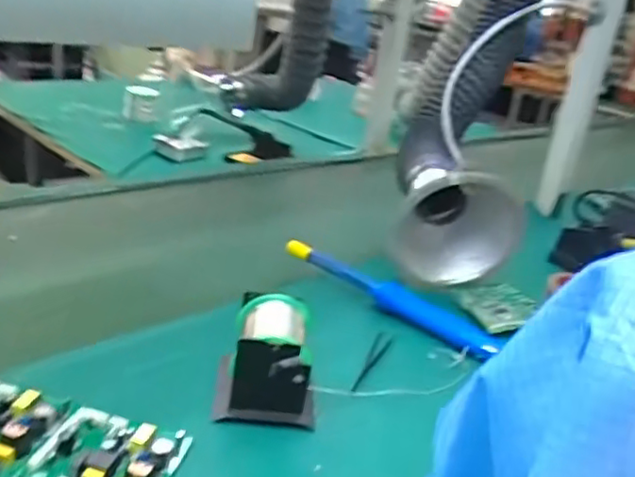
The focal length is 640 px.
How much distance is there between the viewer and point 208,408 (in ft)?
1.849

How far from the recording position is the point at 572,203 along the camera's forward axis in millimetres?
1239

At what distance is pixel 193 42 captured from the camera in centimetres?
72.9

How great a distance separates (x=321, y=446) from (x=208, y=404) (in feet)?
0.348

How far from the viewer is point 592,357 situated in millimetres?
200

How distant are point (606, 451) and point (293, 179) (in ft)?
3.804

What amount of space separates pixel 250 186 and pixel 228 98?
1.221 feet

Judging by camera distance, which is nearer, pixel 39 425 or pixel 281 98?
pixel 39 425

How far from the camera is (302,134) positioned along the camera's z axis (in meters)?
1.690

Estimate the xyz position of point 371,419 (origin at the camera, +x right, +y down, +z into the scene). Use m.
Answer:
(0.051, 0.171, 0.599)

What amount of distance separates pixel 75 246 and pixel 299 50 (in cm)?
72.0

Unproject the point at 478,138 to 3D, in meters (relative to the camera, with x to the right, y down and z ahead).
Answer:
(0.521, -0.323, 2.028)

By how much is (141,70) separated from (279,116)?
36.0 cm

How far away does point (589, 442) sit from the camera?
0.195 metres

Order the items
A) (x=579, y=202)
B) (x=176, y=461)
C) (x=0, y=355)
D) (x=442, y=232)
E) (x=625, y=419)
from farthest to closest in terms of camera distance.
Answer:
(x=579, y=202) > (x=442, y=232) > (x=0, y=355) > (x=176, y=461) > (x=625, y=419)

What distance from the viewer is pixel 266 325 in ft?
1.952

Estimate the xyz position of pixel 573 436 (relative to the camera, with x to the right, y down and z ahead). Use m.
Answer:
(0.082, 0.063, 0.199)

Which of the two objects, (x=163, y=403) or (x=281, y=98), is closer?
(x=163, y=403)

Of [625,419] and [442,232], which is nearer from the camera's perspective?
[625,419]

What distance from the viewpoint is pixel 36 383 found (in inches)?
23.17

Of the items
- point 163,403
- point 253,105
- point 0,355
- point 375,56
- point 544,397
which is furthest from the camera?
point 375,56

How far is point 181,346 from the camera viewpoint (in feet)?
2.136

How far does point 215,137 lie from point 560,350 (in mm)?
1466
